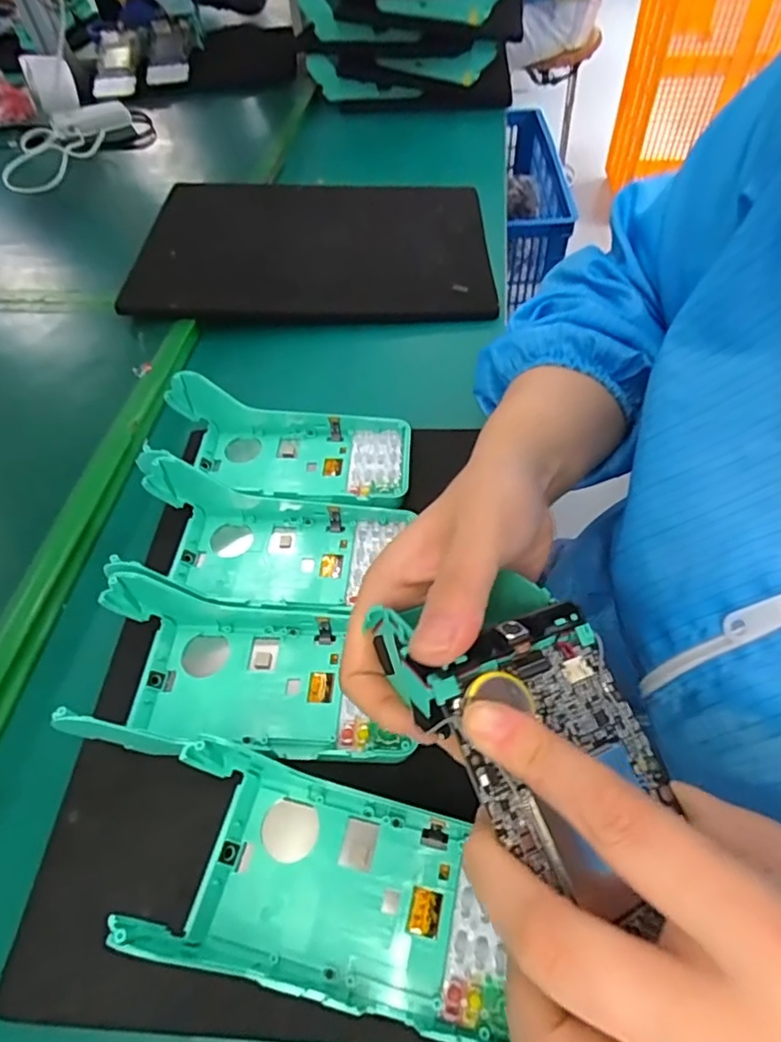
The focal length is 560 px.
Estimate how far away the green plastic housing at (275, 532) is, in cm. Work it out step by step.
Edges: (136, 461), (406, 527)
Real size ≈ 16.6 cm
Apparent size = √((406 - 136)² + (527 - 461)²) = 278 px
Depth = focal length × real size / apparent size = 560 × 16.6 / 278 = 33.4 cm
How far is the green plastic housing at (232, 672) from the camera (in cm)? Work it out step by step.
Edges: (52, 716), (415, 748)
Real size ≈ 18.8 cm
Apparent size = √((415 - 52)² + (748 - 716)²) = 364 px
Depth = focal length × real size / apparent size = 560 × 18.8 / 364 = 28.9 cm
